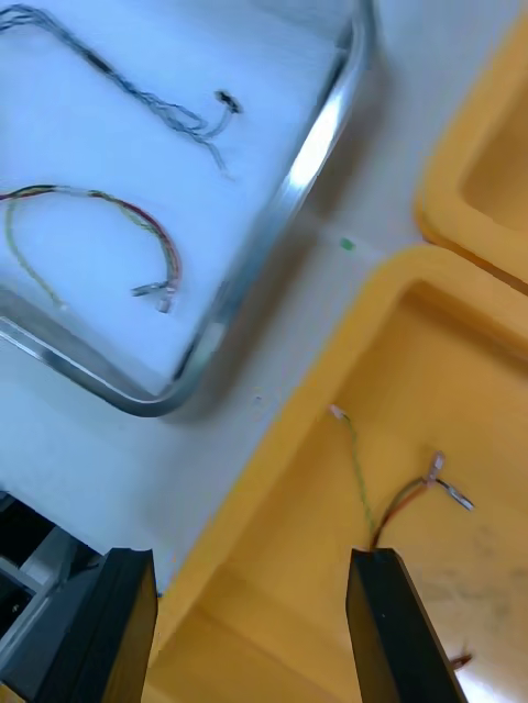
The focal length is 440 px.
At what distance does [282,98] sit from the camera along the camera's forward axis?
0.239 m

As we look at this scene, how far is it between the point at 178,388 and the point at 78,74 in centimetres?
19.8

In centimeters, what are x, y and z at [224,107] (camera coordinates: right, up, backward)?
(-1.7, 13.9, -24.5)

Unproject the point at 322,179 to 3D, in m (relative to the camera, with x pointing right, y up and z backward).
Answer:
(0.039, 0.099, -0.248)

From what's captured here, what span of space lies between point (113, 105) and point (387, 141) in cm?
16.1

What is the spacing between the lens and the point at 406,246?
24.6 centimetres

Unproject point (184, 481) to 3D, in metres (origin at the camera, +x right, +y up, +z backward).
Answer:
(-0.049, -0.091, -0.301)

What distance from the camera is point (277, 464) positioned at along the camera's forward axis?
0.697ft

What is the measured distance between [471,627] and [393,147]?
302 millimetres

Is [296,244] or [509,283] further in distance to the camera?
[296,244]

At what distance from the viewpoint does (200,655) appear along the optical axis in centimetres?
28.9

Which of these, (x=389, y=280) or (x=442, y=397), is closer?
(x=389, y=280)

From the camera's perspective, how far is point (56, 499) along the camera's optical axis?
0.326 m

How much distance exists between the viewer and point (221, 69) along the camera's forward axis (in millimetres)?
242

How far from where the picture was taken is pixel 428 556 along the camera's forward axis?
275mm

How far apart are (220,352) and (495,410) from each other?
168 mm

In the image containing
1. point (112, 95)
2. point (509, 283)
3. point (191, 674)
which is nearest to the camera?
point (509, 283)

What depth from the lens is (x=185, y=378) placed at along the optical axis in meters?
0.252

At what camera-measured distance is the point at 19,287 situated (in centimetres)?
29.0

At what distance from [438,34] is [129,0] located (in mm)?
172

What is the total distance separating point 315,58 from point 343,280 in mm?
121

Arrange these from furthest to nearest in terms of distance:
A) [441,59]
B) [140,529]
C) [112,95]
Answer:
[140,529]
[112,95]
[441,59]

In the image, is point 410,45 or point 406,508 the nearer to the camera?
point 410,45
